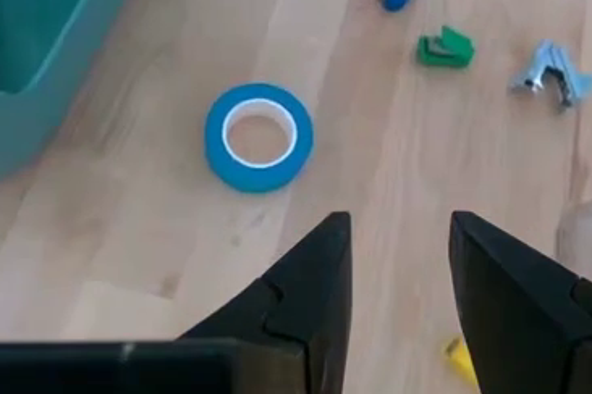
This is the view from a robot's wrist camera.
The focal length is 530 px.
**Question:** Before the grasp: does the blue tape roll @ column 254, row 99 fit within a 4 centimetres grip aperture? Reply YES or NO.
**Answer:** NO

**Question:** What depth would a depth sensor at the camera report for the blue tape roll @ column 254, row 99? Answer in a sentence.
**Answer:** The blue tape roll @ column 254, row 99 sits about 30.8 centimetres away.

